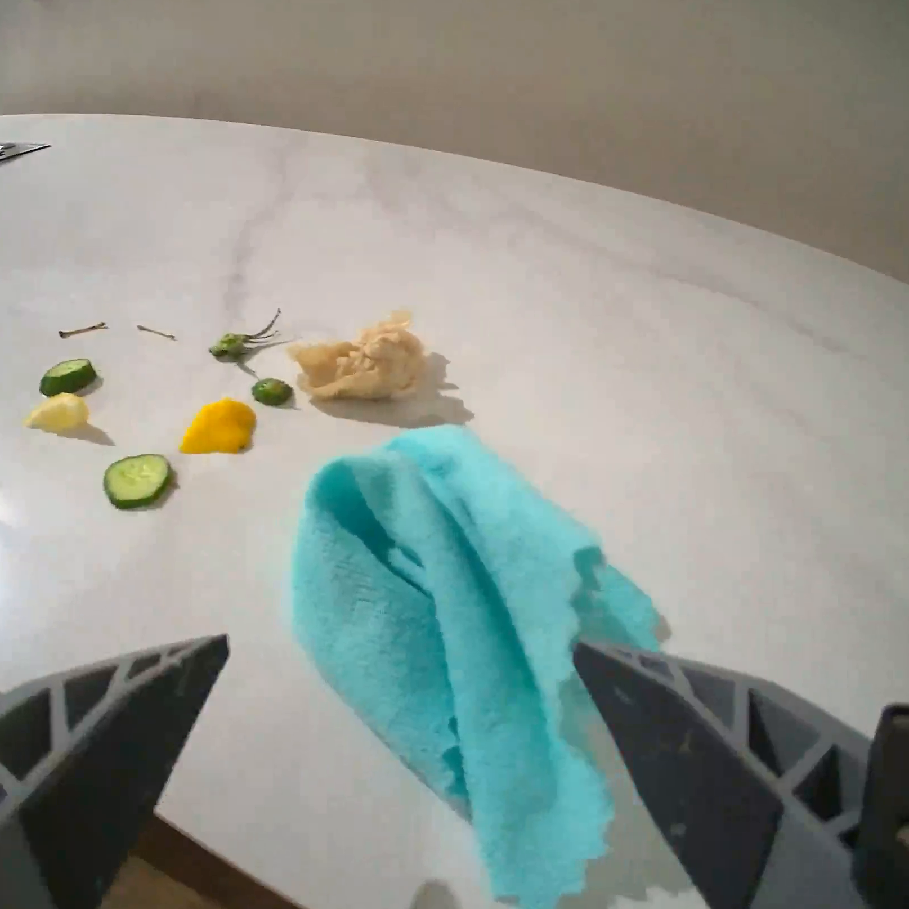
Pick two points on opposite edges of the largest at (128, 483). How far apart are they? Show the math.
Actual size ~ 2.9 cm
Endpoints: (103, 487), (174, 476)
Size in the image = sqrt((174 - 103)**2 + (487 - 476)**2) = 72 px
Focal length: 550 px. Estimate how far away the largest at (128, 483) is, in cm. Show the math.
Depth = focal length * actual size / size in the image = 550 * 2.9 / 72 = 22.2 cm
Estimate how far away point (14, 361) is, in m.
0.289
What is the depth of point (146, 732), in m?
0.080
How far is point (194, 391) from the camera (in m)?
0.279
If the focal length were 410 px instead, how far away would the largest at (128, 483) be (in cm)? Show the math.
Depth = focal length * actual size / size in the image = 410 * 2.9 / 72 = 16.5 cm
